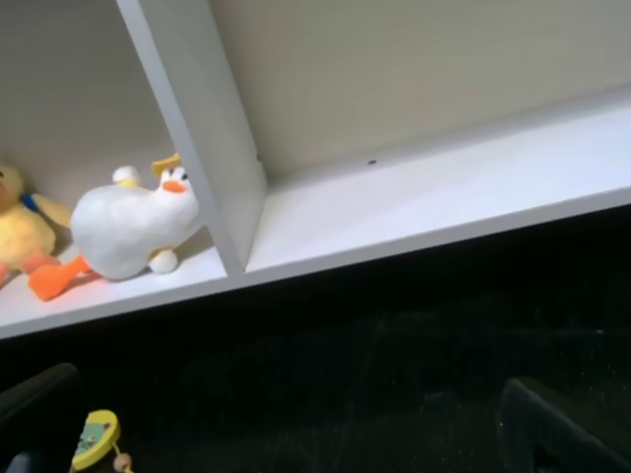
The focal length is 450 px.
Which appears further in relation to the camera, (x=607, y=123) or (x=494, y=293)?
(x=607, y=123)

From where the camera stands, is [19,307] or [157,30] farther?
[19,307]

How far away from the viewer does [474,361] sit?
0.308 m

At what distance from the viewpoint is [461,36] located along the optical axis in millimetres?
437

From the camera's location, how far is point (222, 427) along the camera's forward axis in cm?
31.3

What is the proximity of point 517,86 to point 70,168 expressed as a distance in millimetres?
461

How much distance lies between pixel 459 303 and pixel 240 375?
0.607 feet

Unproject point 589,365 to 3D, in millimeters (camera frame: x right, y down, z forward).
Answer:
(170, 81, 282)

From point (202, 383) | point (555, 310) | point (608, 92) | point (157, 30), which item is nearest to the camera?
point (157, 30)

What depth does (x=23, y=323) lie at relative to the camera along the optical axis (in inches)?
13.51

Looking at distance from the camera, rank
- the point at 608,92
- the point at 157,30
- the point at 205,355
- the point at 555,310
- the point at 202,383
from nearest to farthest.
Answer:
1. the point at 157,30
2. the point at 555,310
3. the point at 202,383
4. the point at 205,355
5. the point at 608,92

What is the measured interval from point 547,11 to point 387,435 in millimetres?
408

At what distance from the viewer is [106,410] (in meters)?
0.337

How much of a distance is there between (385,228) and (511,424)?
0.760ft

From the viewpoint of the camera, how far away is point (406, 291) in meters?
0.392

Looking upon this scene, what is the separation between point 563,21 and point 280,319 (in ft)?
1.279

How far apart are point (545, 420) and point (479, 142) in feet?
1.251

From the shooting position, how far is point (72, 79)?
15.91 inches

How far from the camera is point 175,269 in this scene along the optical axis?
350 mm

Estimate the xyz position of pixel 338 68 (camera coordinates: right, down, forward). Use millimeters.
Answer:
(22, -167, 446)

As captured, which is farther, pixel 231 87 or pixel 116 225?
pixel 231 87

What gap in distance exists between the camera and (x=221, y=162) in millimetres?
324

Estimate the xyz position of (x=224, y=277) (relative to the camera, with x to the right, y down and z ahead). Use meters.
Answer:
(-0.067, 0.030, 0.322)
